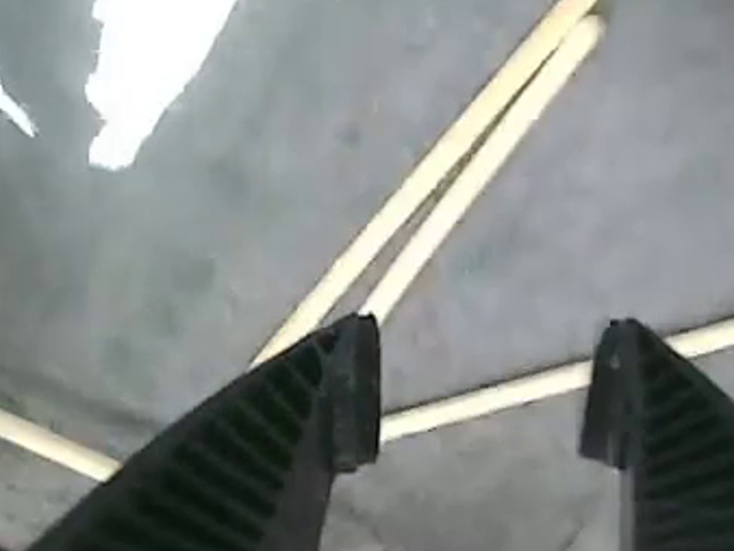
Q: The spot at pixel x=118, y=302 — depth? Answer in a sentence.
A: The camera is 23.7 centimetres from the spot at pixel x=118, y=302.
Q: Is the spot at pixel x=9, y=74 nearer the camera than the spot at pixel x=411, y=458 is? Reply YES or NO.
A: YES
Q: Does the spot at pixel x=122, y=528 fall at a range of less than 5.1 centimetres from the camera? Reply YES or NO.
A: NO
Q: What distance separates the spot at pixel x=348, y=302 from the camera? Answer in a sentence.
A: The camera is 23.2 centimetres from the spot at pixel x=348, y=302.
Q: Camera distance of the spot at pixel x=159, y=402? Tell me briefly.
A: Around 24.8 centimetres.
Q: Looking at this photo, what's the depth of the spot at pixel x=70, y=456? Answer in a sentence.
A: I'd say 24.8 centimetres.
